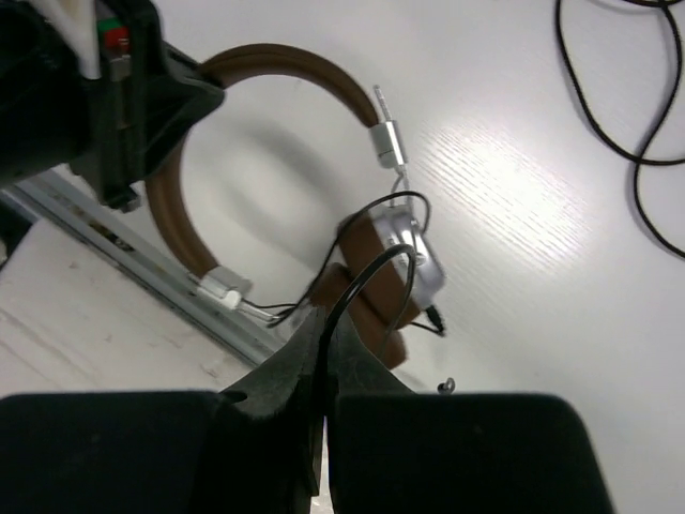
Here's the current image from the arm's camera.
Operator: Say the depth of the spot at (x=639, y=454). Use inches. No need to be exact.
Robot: Approx. 14 inches
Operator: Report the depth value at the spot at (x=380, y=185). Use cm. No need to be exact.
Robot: Approx. 36 centimeters
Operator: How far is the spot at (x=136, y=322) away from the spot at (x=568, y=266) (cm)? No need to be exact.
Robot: Approx. 37 centimeters
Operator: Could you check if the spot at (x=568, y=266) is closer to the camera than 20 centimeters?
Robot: Nope
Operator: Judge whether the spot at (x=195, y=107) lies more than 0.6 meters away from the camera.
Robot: Nope
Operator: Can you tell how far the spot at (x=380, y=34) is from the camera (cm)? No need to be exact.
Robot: Approx. 35 centimeters
